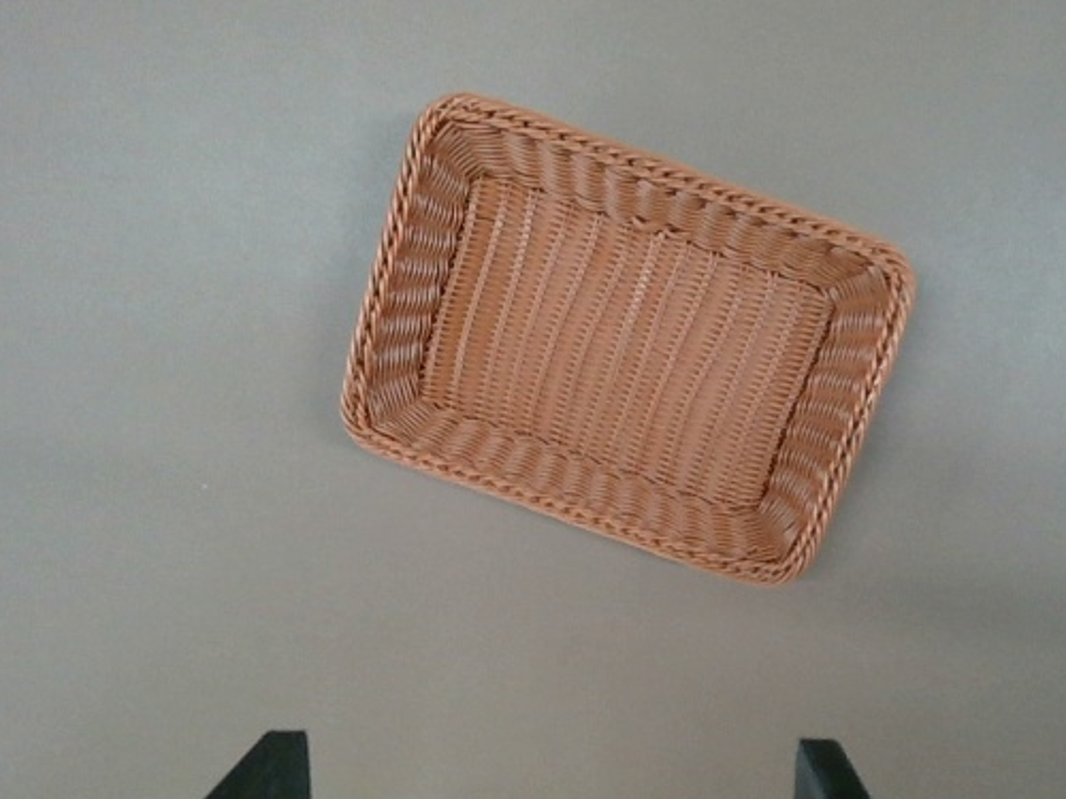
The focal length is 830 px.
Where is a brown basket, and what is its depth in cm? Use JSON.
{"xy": [610, 339], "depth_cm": 61.1}
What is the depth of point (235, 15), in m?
0.581
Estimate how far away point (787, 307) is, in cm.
60.1
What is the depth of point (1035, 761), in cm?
66.5
